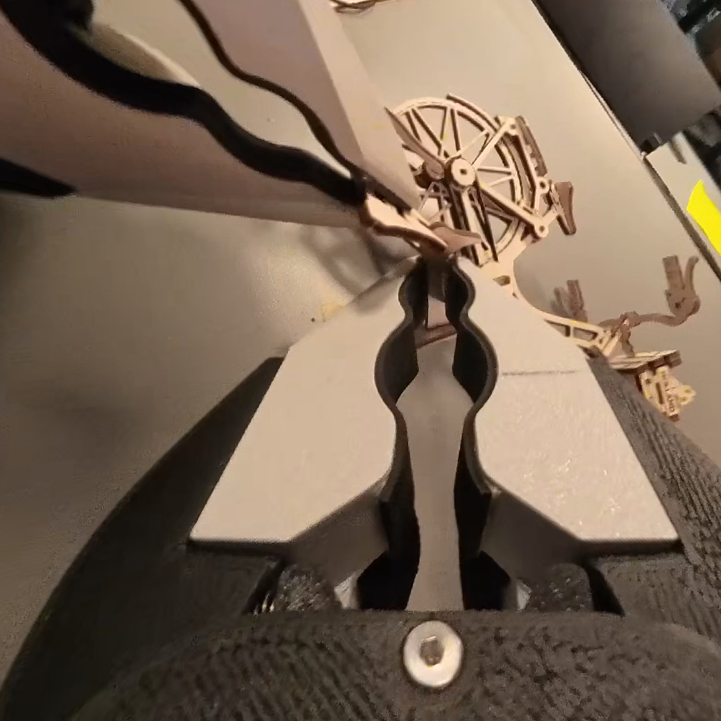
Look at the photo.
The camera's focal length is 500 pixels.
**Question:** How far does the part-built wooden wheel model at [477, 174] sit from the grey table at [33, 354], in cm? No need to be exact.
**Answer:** 15 centimetres

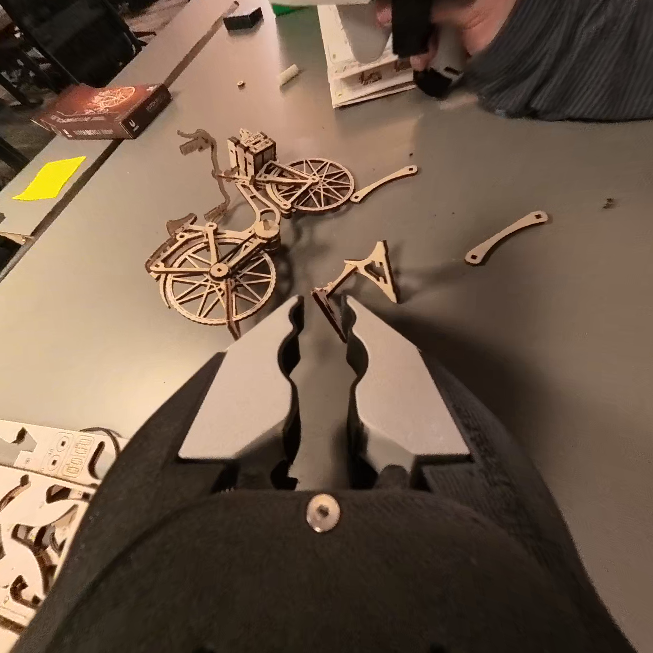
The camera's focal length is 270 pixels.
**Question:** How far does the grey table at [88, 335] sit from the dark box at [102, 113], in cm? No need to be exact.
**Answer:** 36 centimetres

